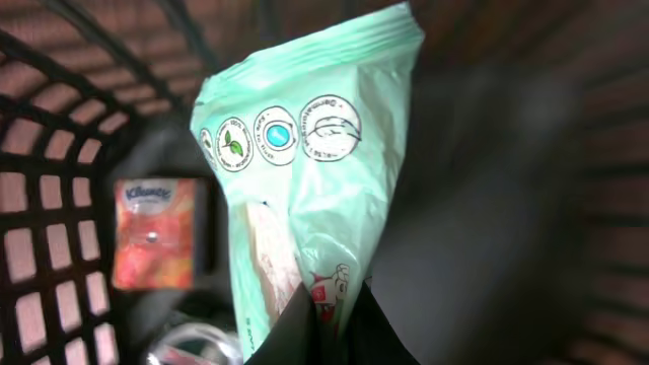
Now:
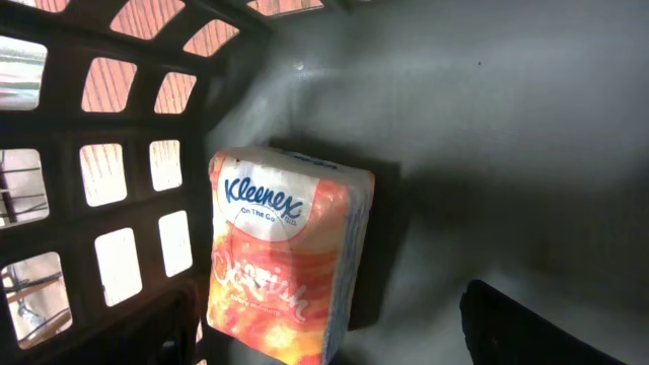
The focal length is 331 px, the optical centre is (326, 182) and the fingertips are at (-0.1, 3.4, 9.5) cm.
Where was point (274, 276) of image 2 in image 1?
[160, 230]
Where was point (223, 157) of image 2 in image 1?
[122, 179]
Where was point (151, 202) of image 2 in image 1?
[75, 211]
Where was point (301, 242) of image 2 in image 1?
[172, 210]
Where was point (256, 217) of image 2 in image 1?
[145, 203]
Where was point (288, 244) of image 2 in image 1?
[165, 212]
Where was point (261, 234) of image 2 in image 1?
[148, 211]
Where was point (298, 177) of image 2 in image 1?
[167, 180]
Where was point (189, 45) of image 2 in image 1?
[101, 126]
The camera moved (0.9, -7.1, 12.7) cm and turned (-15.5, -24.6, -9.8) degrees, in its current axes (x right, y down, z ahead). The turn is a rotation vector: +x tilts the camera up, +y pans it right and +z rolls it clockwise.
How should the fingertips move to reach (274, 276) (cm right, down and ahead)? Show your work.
Same point in image 1: (160, 230)
Lens distortion: small
Corrected for the turn = (160, 230) rotated by (15.5, 24.6, 9.8) degrees = (316, 124)
Disparity in y = 124 - 276 = -152 px
Pixels from centre = 124 - 182 = -58 px
Depth = (focal length * move down - pixels from centre * move ahead) / disparity = (331 * (-7.1) - (-58) * 12.7) / (-152) = (-2350.1 - (-736.6)) / (-152) = -1613.5 / (-152) = 10.6 cm
Right of the camera = (x - centre x) * depth / focal length = (274 - 326) * 10.6 / 331 = -1.7 cm
Down from the camera = (y - centre y) * depth / focal length = (276 - 182) * 10.6 / 331 = 3.0 cm
Offset = (right, down, depth) - fingertips = (-1.7, 3.0, 10.6) - (-0.1, 3.4, 9.5) = (-1.6, -0.4, 1.1) cm
Would the fingertips close on that exact spot? maybe
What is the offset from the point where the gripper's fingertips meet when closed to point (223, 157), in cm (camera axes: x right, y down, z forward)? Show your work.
Same point in image 1: (122, 179)
Lens distortion: small
Corrected for the turn = (122, 179) rotated by (15.5, 24.6, 9.8) degrees = (290, 73)
Disparity in y = 73 - 157 = -84 px
Pixels from centre = 73 - 182 = -109 px
Depth = (focal length * move down - pixels from centre * move ahead) / disparity = (331 * (-7.1) - (-109) * 12.7) / (-84) = (-2350.1 - (-1384.3)) / (-84) = -965.8 / (-84) = 11.5 cm
Right of the camera = (x - centre x) * depth / focal length = (223 - 326) * 11.5 / 331 = -3.6 cm
Down from the camera = (y - centre y) * depth / focal length = (157 - 182) * 11.5 / 331 = -0.9 cm
Offset = (right, down, depth) - fingertips = (-3.6, -0.9, 11.5) - (-0.1, 3.4, 9.5) = (-3.5, -4.3, 2.0) cm
Would the fingertips close on that exact spot? no
